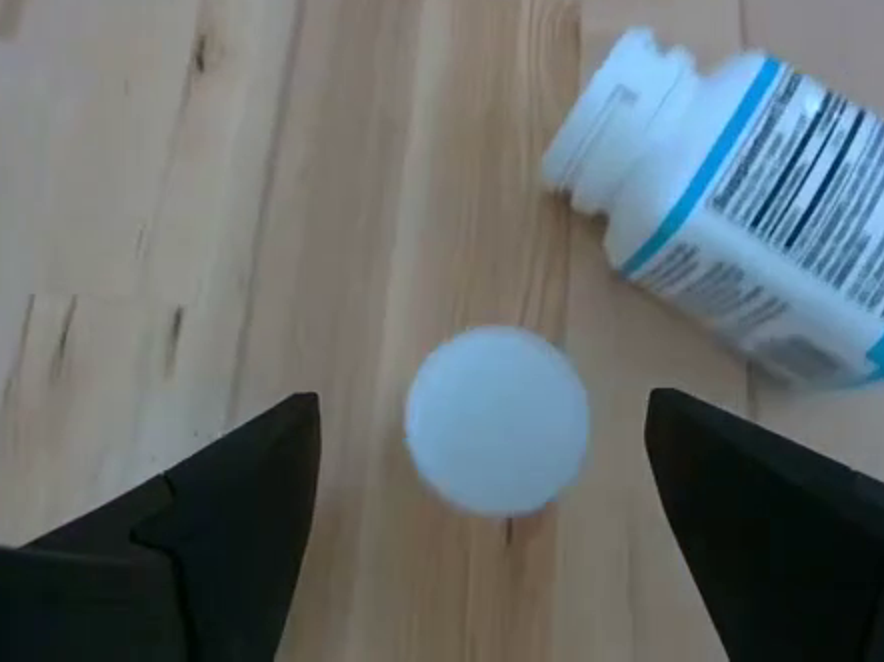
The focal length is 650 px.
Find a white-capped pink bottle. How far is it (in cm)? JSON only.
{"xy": [497, 419], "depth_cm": 9.1}
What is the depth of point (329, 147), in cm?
16.9
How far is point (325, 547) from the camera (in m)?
0.144
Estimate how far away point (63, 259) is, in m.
0.162
